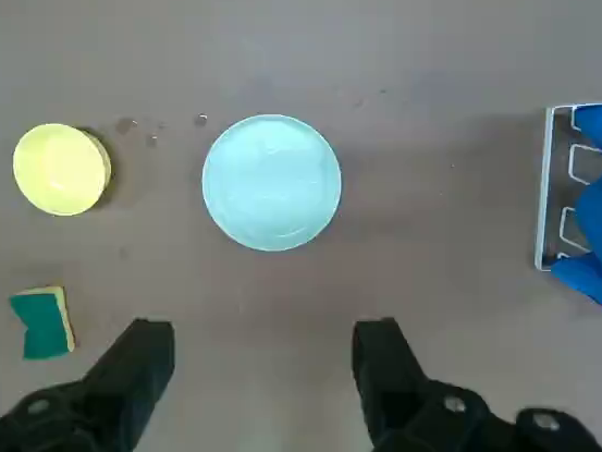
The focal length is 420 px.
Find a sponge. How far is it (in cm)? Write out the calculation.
Position in the image: (45, 322)
Opposite edges: (24, 328), (68, 317)
Size in the image = √((68 - 24)² + (328 - 317)²) = 45 px
Actual size ≈ 7.0 cm
Distance from the camera = focal length × actual size / size in the image = 420 × 7.0 / 45 = 65.3 cm
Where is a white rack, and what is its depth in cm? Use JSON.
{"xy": [551, 192], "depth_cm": 56.2}
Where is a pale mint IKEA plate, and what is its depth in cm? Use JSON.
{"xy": [270, 183], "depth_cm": 57.0}
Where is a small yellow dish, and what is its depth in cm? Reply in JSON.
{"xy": [62, 170], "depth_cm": 56.7}
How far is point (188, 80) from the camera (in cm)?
54.5
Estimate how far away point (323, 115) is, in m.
0.55
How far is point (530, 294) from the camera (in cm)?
60.1
